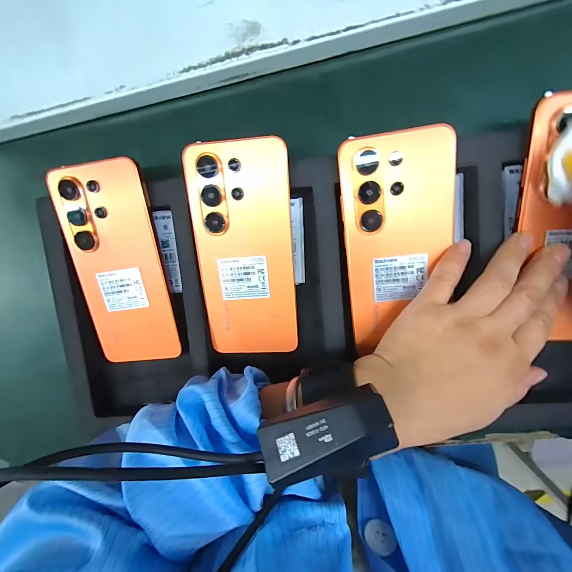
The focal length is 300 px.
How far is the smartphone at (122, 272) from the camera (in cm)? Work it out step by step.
Edges: (87, 162), (144, 361)
Physical size across the line of sight ≈ 17.5 cm
Apparent size = √((144 − 87)² + (361 − 162)²) = 207 px
Distance = focal length × physical size ÷ apparent size = 300 × 17.5 ÷ 207 = 25.4 cm
